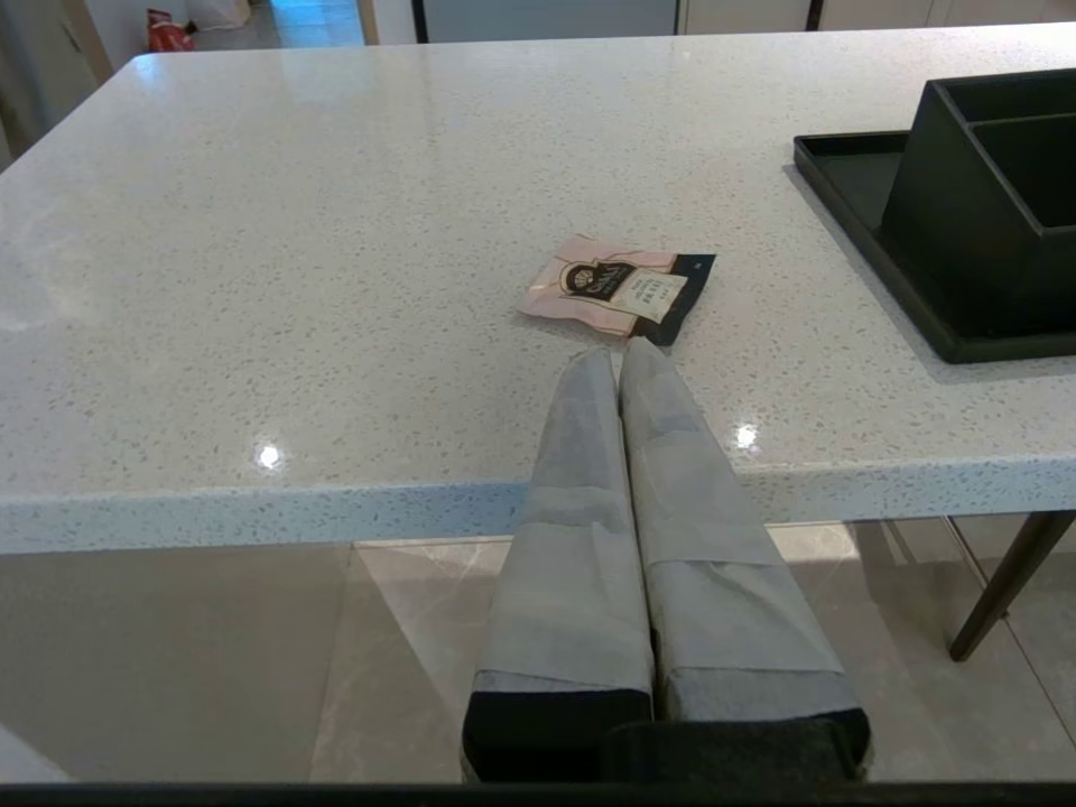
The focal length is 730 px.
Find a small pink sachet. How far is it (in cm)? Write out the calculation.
Position in the image: (615, 287)
Endpoints: (546, 267), (695, 302)
Apparent span = √((695 − 546)² + (302 − 267)²) = 153 px
True span ≈ 8.8 cm
Distance = focal length × true span ÷ apparent span = 730 × 8.8 ÷ 153 = 42.0 cm
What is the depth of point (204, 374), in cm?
36.5
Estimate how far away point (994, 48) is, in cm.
68.3
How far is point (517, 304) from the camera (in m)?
0.41
